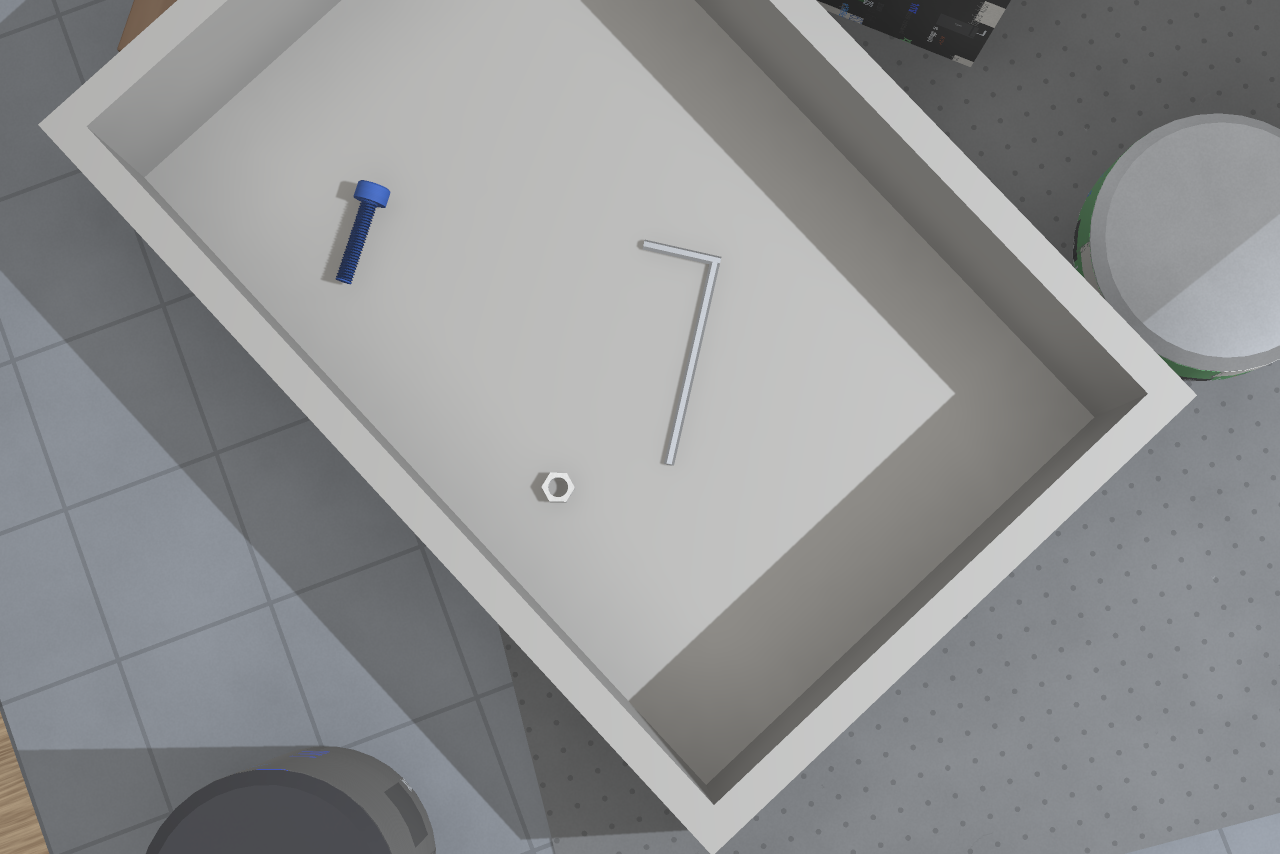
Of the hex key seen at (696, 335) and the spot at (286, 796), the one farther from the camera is the hex key seen at (696, 335).
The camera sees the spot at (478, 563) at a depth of 0.603m.
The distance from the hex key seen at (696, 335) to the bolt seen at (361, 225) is 0.118m.
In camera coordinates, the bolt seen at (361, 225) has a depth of 0.678m.
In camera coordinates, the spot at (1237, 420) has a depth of 0.682m.
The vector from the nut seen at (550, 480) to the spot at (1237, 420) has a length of 0.233m.
